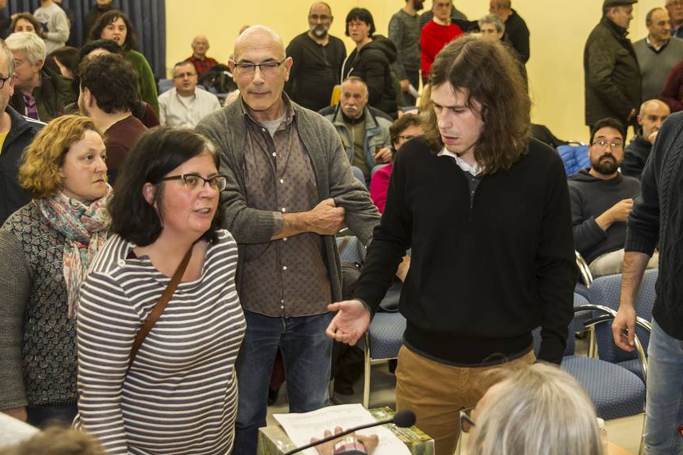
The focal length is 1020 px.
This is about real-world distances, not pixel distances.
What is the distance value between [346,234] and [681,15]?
545cm

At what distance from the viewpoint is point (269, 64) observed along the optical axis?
316cm

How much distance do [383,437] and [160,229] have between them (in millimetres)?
682

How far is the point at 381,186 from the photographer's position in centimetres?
511

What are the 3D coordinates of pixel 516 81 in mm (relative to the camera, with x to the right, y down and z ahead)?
(441, -369, 2584)

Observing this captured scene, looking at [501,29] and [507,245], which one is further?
[501,29]

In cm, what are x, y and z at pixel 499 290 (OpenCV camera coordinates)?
(40, 16, 261)

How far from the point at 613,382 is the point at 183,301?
2065 millimetres

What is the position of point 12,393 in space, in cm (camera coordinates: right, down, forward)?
(-86, 43, 268)

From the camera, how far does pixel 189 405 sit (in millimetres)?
2334

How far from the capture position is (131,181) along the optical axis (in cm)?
232

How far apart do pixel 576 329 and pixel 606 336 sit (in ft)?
0.57

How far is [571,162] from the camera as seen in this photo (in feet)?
20.7

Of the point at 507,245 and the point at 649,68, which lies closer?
the point at 507,245

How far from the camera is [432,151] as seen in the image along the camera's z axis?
8.78 feet

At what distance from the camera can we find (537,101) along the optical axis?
11.3m

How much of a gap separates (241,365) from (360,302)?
683 mm

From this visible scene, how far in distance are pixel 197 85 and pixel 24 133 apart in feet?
24.4

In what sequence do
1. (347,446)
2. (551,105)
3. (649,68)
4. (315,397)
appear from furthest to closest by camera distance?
(551,105) > (649,68) > (315,397) > (347,446)

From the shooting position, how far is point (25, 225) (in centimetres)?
270

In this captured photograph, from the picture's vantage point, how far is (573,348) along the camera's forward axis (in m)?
4.01

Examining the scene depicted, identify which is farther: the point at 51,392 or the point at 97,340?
the point at 51,392

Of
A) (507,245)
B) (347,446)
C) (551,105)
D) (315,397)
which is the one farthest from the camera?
(551,105)
